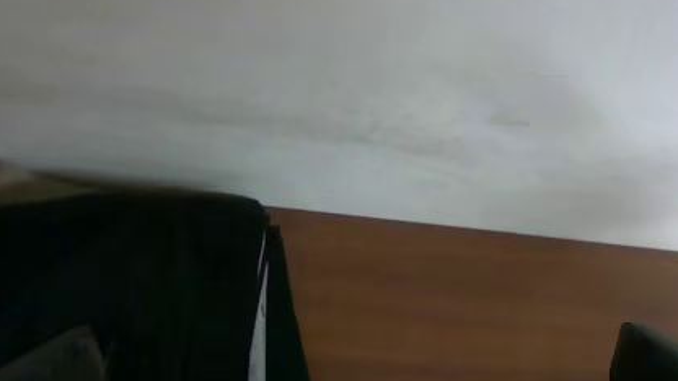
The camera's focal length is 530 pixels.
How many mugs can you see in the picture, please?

There are no mugs in the picture.

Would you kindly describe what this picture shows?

A dim, slightly blurry view shows a pale, smudged surface across the top, a wood-like surface below it, a large black fabric-like item at the lower left and a small dark shape at the lower right edge.

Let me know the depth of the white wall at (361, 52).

approximately 0.390 m

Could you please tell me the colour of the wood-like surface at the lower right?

Reddish brown

